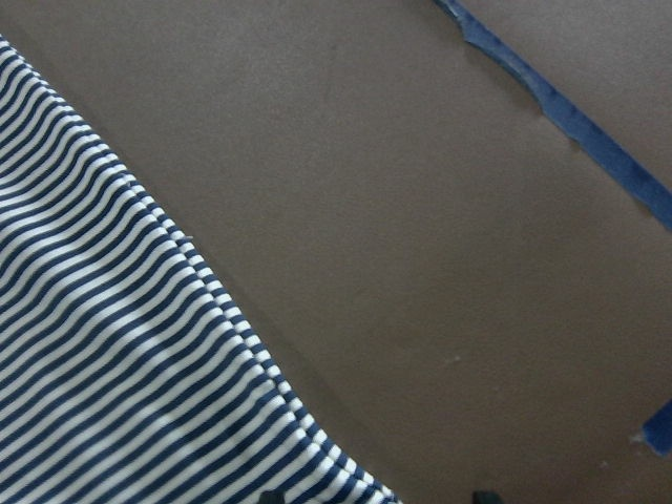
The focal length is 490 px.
which is nearer, the surface at (198, 323) or the surface at (142, 28)
Reply in plain English.
The surface at (198, 323), by the look of it.

which is nearer, the surface at (628, 89) or the surface at (92, 88)
Reply in plain English.
The surface at (628, 89), by the look of it.

which is nearer, the surface at (280, 78) or the surface at (255, 426)
Reply in plain English.
The surface at (255, 426), by the look of it.

The surface at (562, 103) — depth? Reply in plain English.
Around 179 millimetres.

Q: distance between the surface at (255, 426) and the surface at (562, 103)? Reply in plain English.
That's roughly 159 millimetres.

